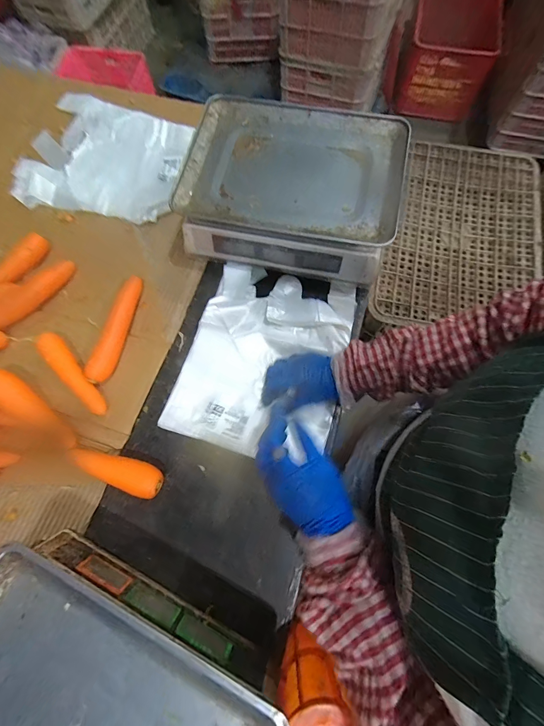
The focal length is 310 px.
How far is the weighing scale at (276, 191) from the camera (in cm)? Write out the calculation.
Endpoints: (183, 162), (403, 205)
Real size ≈ 36.5 cm
Apparent size = √((403 − 183)² + (205 − 162)²) = 224 px
Distance from the camera = focal length × real size / apparent size = 310 × 36.5 / 224 = 50.5 cm
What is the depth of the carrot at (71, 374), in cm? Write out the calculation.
Endpoints: (42, 334), (100, 415)
Real size ≈ 14.8 cm
Apparent size = √((100 − 42)² + (415 − 334)²) = 100 px
Distance from the camera = focal length × real size / apparent size = 310 × 14.8 / 100 = 45.9 cm
